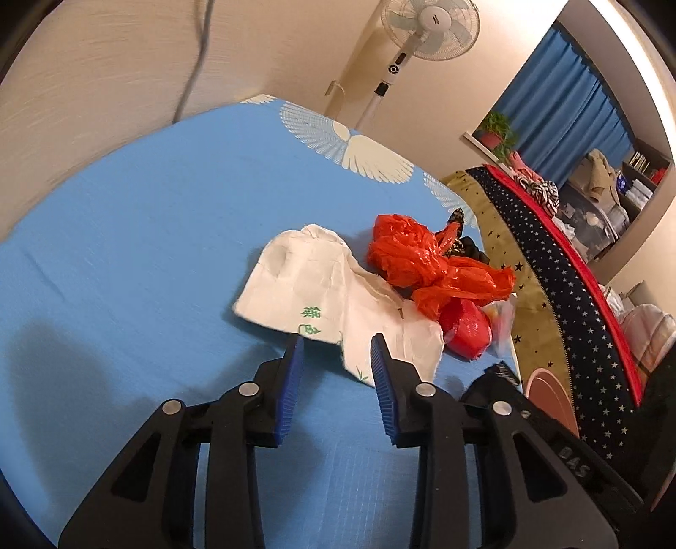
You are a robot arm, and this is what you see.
true distance the spot at pixel 240,389 to the spot at pixel 224,174: 197 mm.
more remote of the spot at pixel 416,104 and the spot at pixel 533,265: The spot at pixel 416,104.
the spot at pixel 226,423 distance from the spot at pixel 416,104: 1538 mm.
distance camera to the spot at pixel 226,423: 60 mm.
how much farther the spot at pixel 276,344 is than the spot at pixel 240,389: 61 mm.
the spot at pixel 128,190 distance from lens: 141 mm.
depth reading for the spot at pixel 224,174: 207 mm.
the spot at pixel 533,265 → the spot at pixel 276,344 length: 617 mm.
